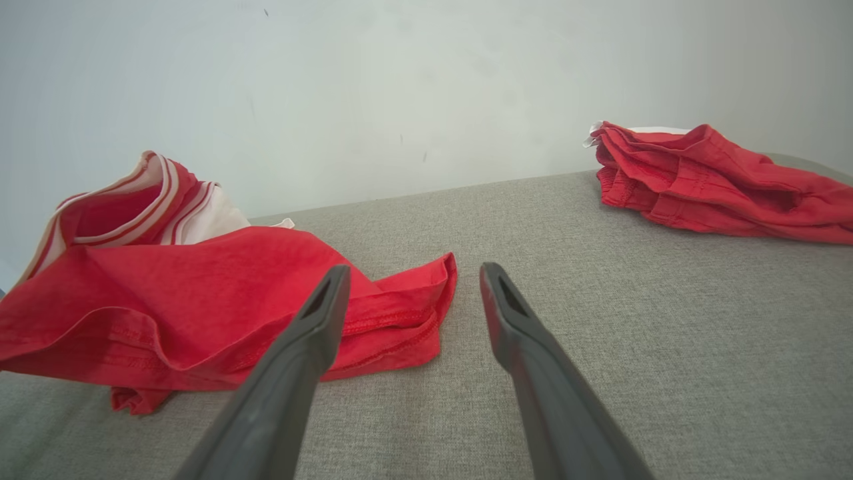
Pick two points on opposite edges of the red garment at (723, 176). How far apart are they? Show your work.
True size ~ 6.1 cm
Edge pixels: (717, 232), (727, 140)
Apparent size = sqrt((727 - 717)**2 + (232 - 140)**2) = 93 px
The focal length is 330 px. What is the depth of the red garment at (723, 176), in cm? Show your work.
Depth = focal length * true size / apparent size = 330 * 6.1 / 93 = 21.6 cm
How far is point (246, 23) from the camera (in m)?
0.443
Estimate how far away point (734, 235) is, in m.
0.220
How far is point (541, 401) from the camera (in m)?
0.065
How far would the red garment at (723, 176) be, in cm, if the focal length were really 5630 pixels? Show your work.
Depth = focal length * true size / apparent size = 5630 * 6.1 / 93 = 369.3 cm
